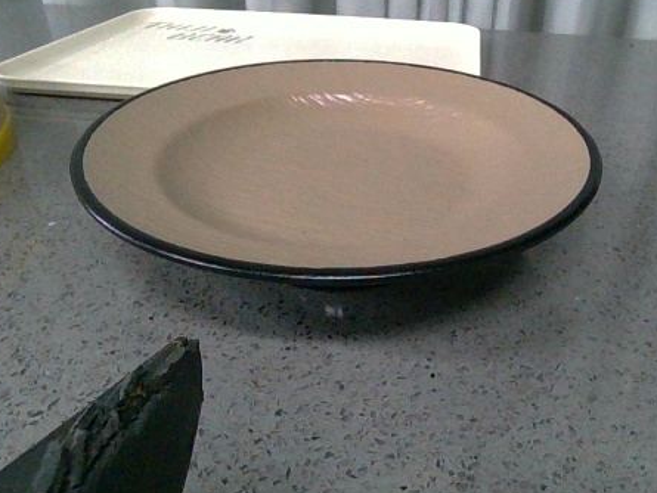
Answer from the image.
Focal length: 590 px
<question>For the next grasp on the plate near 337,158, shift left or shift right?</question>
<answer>left</answer>
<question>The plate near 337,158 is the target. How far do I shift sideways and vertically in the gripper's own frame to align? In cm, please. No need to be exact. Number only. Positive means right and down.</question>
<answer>(-3, 5)</answer>
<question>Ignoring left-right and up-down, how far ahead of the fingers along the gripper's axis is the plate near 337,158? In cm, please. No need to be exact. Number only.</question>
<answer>20</answer>
